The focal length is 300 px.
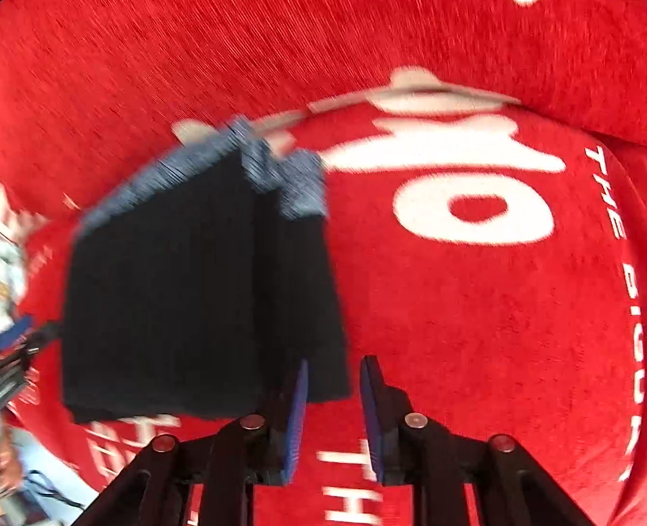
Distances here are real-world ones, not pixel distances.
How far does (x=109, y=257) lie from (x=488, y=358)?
296 mm

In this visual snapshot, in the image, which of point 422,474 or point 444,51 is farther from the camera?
point 444,51

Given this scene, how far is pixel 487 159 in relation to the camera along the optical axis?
191 mm

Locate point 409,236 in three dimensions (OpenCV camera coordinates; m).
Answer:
(0.057, -0.018, 0.190)

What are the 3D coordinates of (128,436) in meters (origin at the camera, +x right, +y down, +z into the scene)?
(-0.202, 0.170, 0.212)

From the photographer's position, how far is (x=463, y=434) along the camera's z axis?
0.143 meters

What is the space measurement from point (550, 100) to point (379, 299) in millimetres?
222

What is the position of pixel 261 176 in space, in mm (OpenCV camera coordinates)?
(-39, -54, 177)

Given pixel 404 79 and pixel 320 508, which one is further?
pixel 404 79

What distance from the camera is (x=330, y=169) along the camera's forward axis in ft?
0.727

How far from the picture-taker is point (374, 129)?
0.222 m

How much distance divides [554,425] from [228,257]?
233 millimetres

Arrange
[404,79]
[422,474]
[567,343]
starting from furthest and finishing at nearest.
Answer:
[404,79]
[567,343]
[422,474]

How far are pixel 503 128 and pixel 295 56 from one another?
0.171 m

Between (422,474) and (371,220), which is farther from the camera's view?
(371,220)

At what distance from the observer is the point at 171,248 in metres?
0.180

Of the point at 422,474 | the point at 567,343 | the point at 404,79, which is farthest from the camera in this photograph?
the point at 404,79

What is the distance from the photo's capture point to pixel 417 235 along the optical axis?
0.618 ft

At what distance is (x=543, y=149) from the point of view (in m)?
0.181

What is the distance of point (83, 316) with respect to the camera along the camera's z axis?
0.647 ft

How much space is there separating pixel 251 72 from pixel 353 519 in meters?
0.321

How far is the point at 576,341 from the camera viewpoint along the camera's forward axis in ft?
0.450

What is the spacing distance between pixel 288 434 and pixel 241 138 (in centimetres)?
17.0
